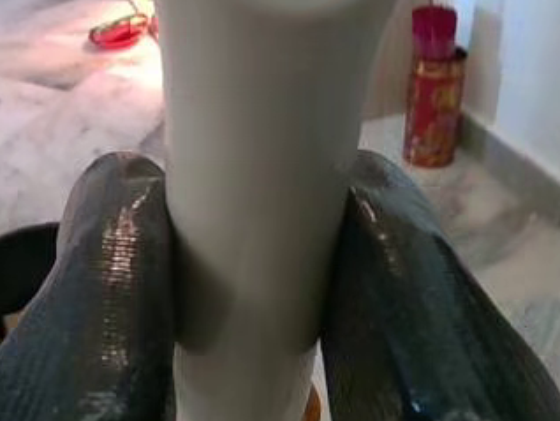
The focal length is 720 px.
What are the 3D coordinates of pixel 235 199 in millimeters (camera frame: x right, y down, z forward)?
(-5, -1, 73)

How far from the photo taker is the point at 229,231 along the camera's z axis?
2.96 inches

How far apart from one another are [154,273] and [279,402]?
3.7 centimetres

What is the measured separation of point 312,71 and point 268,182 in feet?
0.04

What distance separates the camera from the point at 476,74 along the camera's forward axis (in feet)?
4.47

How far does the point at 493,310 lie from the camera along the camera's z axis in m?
0.07

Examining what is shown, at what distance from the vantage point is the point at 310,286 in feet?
0.28

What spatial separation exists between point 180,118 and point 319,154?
0.046ft

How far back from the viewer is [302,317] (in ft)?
0.29

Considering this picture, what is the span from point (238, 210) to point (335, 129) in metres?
0.01

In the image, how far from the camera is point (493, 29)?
128.0 centimetres

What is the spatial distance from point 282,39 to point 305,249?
2.6 cm

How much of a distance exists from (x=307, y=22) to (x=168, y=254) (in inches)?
1.18

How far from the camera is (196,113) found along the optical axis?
2.66 inches

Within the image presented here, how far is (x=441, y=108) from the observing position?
132.2 cm

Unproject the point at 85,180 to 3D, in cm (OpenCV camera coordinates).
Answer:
(-2.5, -0.4, 9.2)

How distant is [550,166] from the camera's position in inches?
48.93

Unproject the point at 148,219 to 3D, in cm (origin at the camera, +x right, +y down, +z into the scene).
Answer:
(-1.4, 0.1, 7.8)
